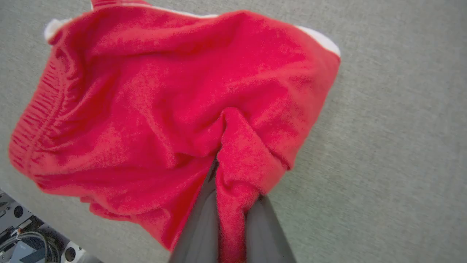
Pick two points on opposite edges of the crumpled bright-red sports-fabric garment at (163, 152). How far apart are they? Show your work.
True span ≈ 14.5 cm
Endpoints: (146, 230), (194, 14)
Span in the image = sqrt((194 - 146)^2 + (230 - 14)^2) = 221 px
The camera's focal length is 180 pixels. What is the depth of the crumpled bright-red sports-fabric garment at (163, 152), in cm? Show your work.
Distance = focal length * true span / span in the image = 180 * 14.5 / 221 = 11.8 cm
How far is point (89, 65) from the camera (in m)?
0.12
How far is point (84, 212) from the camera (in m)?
0.13
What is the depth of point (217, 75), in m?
0.12
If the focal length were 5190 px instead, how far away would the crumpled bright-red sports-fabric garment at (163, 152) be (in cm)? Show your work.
Distance = focal length * true span / span in the image = 5190 * 14.5 / 221 = 340.5 cm
